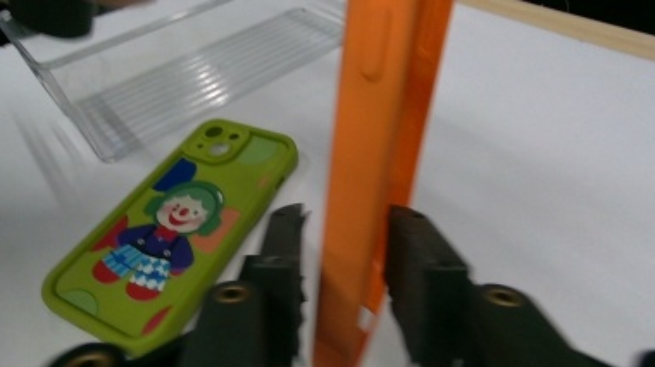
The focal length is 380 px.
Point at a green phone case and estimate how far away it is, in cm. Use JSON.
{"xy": [126, 286], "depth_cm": 17.8}
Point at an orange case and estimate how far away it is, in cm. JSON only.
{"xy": [395, 28], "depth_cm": 5.9}
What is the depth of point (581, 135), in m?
0.23
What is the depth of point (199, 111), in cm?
28.5
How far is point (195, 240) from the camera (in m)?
0.19
